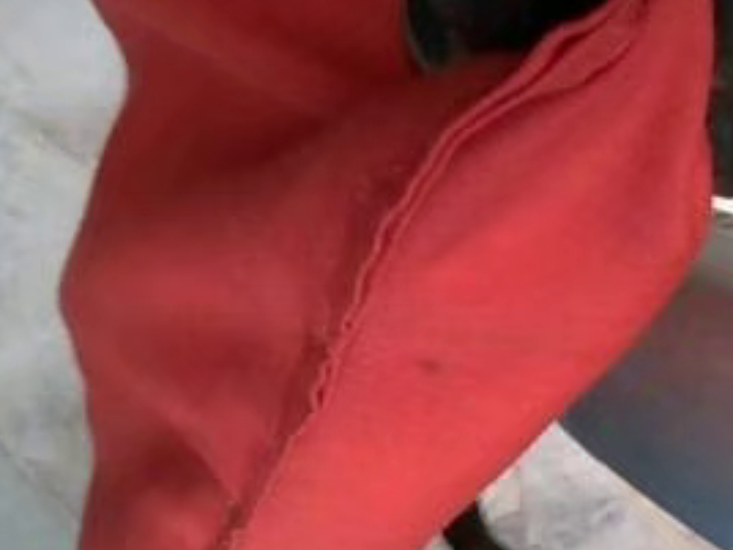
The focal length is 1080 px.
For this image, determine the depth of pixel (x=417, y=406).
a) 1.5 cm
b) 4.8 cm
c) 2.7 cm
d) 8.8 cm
d) 8.8 cm

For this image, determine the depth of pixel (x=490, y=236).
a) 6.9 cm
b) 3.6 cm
a) 6.9 cm

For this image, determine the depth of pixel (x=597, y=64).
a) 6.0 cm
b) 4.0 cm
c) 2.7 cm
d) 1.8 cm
a) 6.0 cm

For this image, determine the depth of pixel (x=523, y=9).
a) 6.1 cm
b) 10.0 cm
a) 6.1 cm

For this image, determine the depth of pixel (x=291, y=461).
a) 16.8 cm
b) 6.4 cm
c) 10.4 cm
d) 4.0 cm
c) 10.4 cm

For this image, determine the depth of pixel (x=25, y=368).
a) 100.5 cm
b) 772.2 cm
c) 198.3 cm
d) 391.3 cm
a) 100.5 cm

